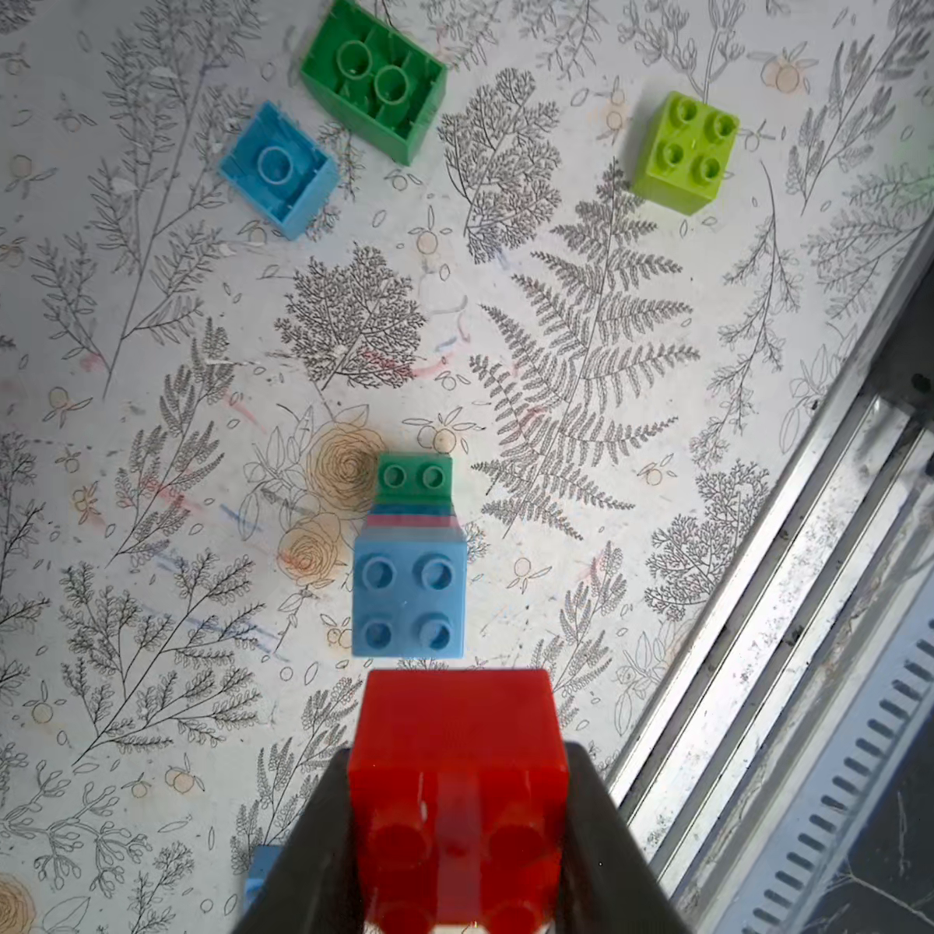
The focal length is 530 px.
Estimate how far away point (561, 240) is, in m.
0.234
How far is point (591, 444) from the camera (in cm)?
24.4
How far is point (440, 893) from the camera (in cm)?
7.6
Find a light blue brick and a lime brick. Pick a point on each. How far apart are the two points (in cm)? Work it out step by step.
Light blue brick: at (279, 170), depth ≈ 20.5 cm
Lime brick: at (693, 134), depth ≈ 21.4 cm
Offset across the image ≈ 16.7 cm
Depth offset = 21.4 - 20.5 = 0.9 cm
Total distance = √(offset across the image² + depth offset²) = √(16.7² + 0.9²) = 16.7 cm
